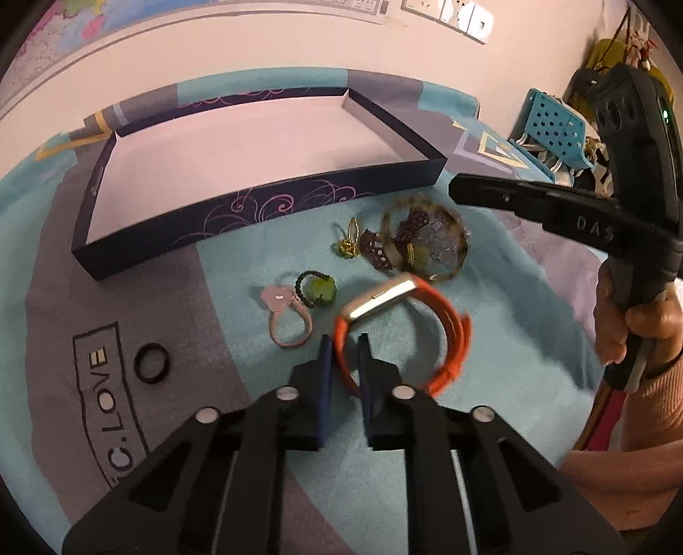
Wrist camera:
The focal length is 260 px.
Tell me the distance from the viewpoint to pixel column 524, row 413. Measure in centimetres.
12cm
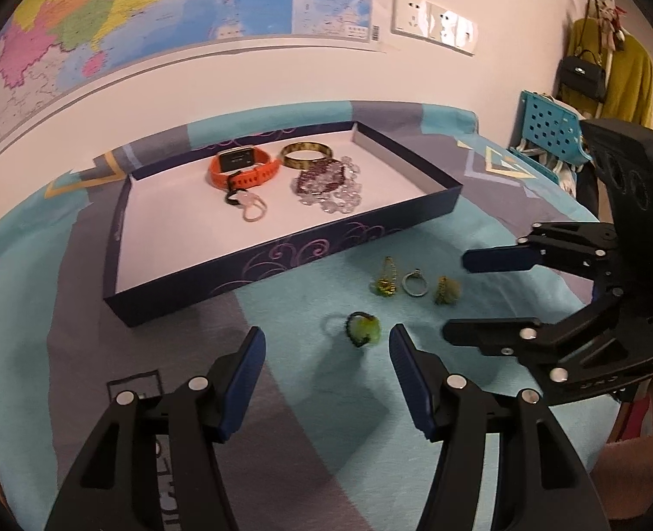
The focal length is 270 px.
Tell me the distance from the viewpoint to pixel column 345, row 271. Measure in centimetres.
18cm
